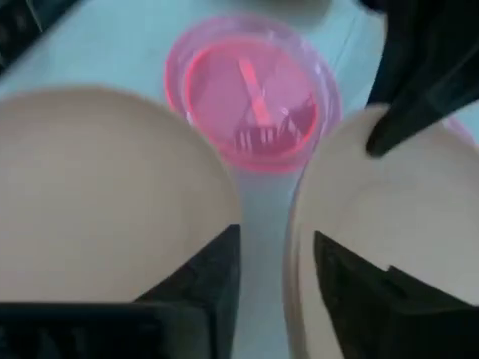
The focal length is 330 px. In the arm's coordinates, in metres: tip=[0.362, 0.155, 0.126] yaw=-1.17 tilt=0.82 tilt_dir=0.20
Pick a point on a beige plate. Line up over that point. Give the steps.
Beige plate: pixel (423, 208)
Spot straight below the gripper: (220, 284)
Gap right in the image ≈ 0.101 m
Gap up in the image ≈ 0.032 m
Image right, in the arm's axes = (cos(yaw), sin(yaw)) = (cos(-1.17), sin(-1.17)) = (0.390, -0.921)
Image up, in the arm's axes = (-sin(yaw), cos(yaw)) = (0.921, 0.390)
Move = gap right · image right + gap up · image up = 0.101 · (0.390, -0.921) + 0.032 · (0.921, 0.390) = (0.069, -0.081) m
New position = tip + move = (0.362, 0.155) + (0.069, -0.081) = (0.431, 0.074) m
Distance to move = √(0.069² + (-0.081)²) = 0.106 m
Already lined up (within 0.02 m)? 0.106 ≥ 0.02, so no
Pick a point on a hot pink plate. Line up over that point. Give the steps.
Hot pink plate: pixel (252, 89)
Spot straight below the gripper: (220, 284)
Gap right in the image ≈ 0.023 m
Gap up in the image ≈ 0.163 m
Image right, in the arm's axes = (cos(yaw), sin(yaw)) = (cos(-1.17), sin(-1.17)) = (0.390, -0.921)
Image up, in the arm's axes = (-sin(yaw), cos(yaw)) = (0.921, 0.390)
Move = gap right · image right + gap up · image up = 0.023 · (0.390, -0.921) + 0.163 · (0.921, 0.390) = (0.159, 0.042) m
New position = tip + move = (0.362, 0.155) + (0.159, 0.042) = (0.521, 0.197) m
Distance to move = √(0.159² + 0.042²) = 0.164 m
Already lined up (within 0.02 m)? 0.164 ≥ 0.02, so no
